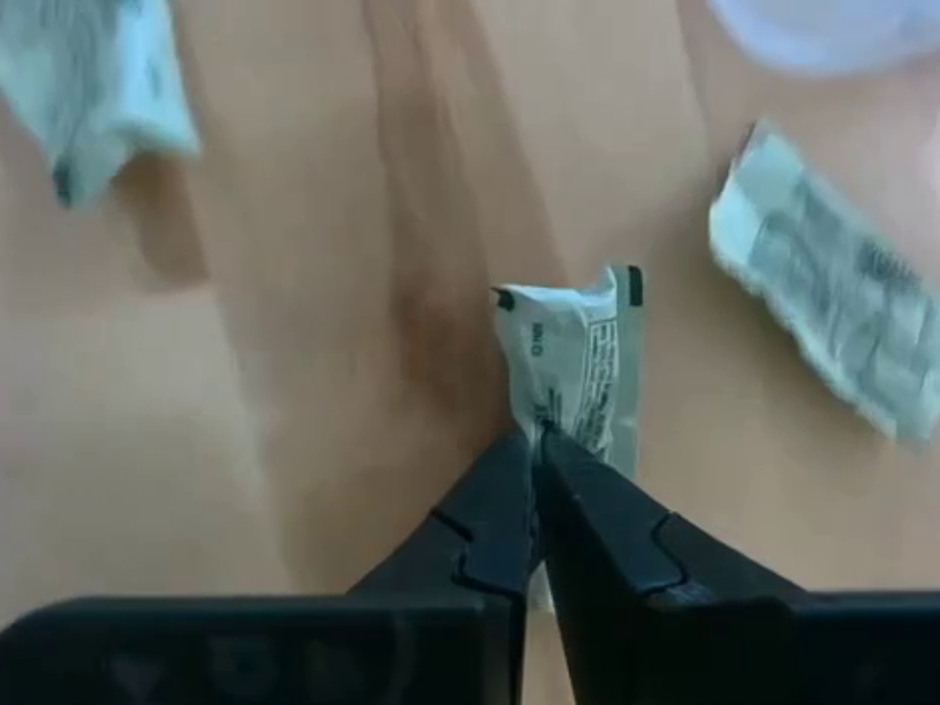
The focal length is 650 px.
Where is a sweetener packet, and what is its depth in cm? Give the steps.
Pixel: (583, 370)
Opposite edges: (509, 372), (639, 372)
Apparent size = 639 - 509 = 130 px
True size ~ 2.2 cm
Depth = focal length * true size / apparent size = 650 * 2.2 / 130 = 11.0 cm
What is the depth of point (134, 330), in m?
0.10
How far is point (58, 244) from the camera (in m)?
0.10
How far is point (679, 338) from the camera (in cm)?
11.5
